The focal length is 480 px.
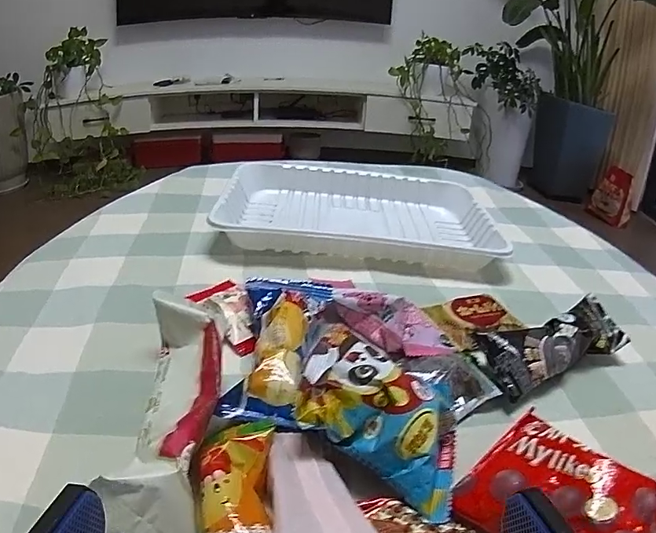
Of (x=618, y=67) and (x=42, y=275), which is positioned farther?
(x=618, y=67)

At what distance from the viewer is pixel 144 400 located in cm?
25.3

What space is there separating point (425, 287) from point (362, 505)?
0.24m

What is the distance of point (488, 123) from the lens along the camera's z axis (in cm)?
242.8

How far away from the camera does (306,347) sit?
23.1 cm

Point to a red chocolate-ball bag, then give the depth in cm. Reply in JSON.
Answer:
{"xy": [577, 498], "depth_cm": 16.3}

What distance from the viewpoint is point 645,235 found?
7.893 feet

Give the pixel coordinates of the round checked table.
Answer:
(596, 283)

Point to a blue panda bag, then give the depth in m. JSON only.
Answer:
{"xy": [380, 399], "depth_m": 0.199}

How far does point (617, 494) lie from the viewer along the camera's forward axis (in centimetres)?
15.8

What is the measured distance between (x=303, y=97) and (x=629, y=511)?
2550mm

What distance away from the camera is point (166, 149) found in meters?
2.37

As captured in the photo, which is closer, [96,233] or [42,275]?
[42,275]

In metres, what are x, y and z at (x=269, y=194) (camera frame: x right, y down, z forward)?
(-0.068, -0.087, 0.571)

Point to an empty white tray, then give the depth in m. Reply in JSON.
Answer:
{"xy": [357, 219], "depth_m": 0.514}

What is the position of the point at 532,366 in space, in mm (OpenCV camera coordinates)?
(127, 57, 275)

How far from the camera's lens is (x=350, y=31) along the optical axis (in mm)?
2341

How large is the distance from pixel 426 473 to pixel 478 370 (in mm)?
103

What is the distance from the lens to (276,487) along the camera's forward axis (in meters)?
0.18

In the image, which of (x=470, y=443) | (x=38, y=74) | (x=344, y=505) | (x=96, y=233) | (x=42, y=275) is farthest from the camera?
(x=38, y=74)

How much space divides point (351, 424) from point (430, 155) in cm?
239.9
